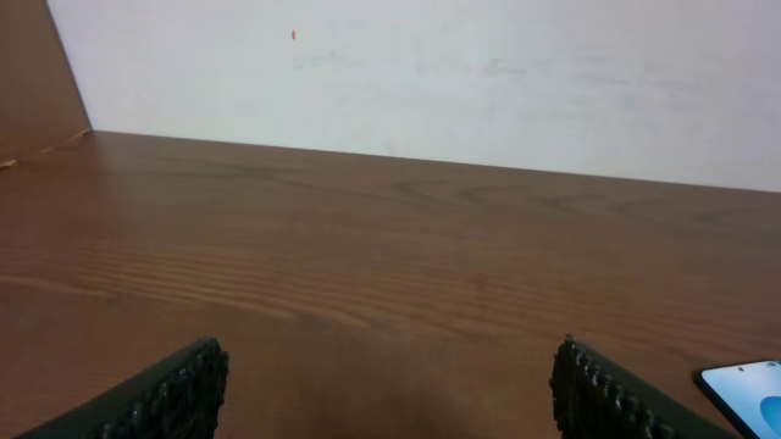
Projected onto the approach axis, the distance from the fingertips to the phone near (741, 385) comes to 12.9 cm.
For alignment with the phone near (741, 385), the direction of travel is right.
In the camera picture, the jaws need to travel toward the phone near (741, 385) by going down.
